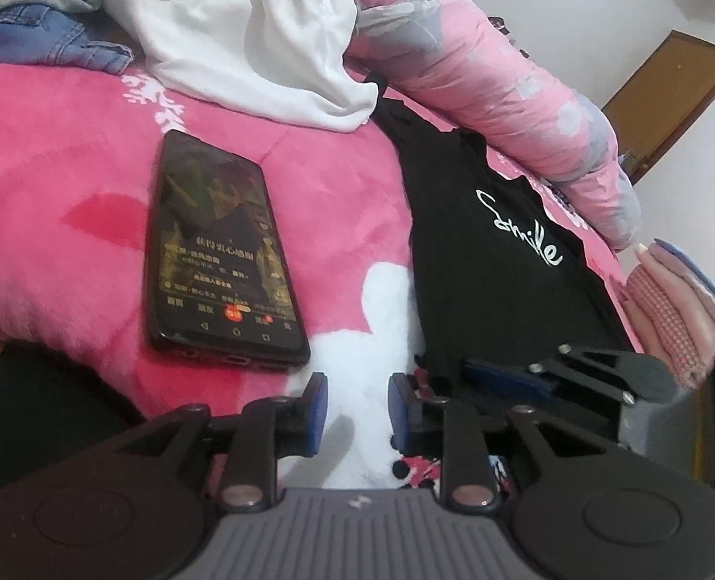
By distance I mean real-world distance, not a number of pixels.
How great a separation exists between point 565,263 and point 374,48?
48.0cm

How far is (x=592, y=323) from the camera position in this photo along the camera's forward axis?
17.94 inches

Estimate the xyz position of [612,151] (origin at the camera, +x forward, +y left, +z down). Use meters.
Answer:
(0.899, -0.735, -0.400)

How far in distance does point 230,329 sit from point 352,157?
26.1 centimetres

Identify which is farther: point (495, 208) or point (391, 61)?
point (391, 61)

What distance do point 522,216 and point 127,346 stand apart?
57.4 centimetres

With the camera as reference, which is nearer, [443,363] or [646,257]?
[443,363]

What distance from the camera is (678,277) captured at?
58.8cm

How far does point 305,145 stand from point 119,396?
26.0 cm

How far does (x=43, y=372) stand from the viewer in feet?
0.359

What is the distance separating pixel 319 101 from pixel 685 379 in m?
0.790

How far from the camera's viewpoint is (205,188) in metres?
0.196

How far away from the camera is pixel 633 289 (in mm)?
715

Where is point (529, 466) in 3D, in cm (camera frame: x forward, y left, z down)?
(6.6, -3.4, 3.5)

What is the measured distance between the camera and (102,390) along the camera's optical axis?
0.402ft

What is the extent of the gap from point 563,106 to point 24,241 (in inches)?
39.04

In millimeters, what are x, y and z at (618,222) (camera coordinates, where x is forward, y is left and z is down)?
(1017, -823, -214)

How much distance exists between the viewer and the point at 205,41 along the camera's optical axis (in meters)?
0.282

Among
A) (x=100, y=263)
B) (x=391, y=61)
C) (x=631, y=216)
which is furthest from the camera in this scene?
(x=631, y=216)

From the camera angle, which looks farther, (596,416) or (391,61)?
(391,61)

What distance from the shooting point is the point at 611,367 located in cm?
19.6

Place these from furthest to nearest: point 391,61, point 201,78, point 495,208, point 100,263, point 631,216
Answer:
point 631,216 → point 391,61 → point 495,208 → point 201,78 → point 100,263

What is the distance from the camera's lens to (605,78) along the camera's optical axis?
7.011ft
